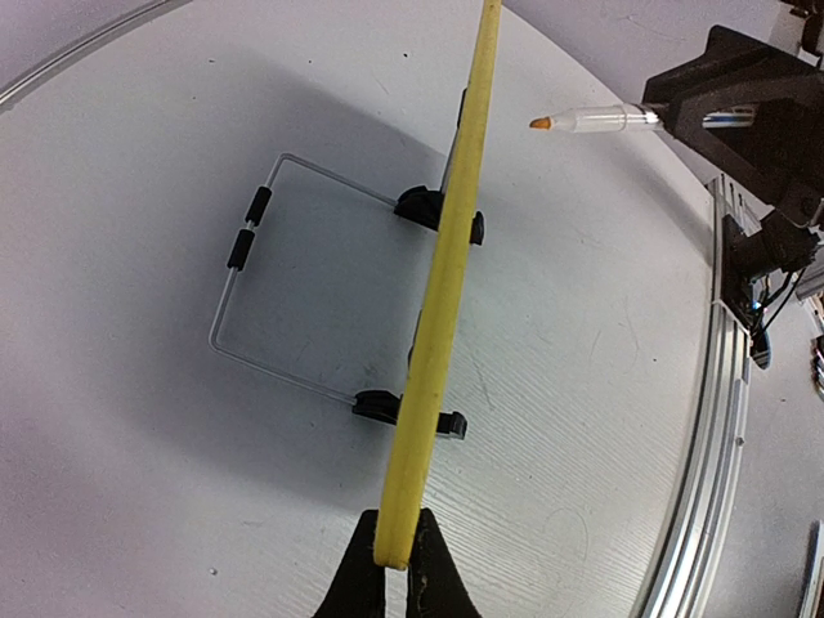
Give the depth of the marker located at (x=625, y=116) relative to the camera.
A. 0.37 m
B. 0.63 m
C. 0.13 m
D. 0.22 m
C
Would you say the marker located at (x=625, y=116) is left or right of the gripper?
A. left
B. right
B
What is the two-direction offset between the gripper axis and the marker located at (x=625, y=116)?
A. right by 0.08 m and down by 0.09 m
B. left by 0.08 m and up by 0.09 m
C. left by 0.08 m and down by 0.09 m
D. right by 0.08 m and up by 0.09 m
D
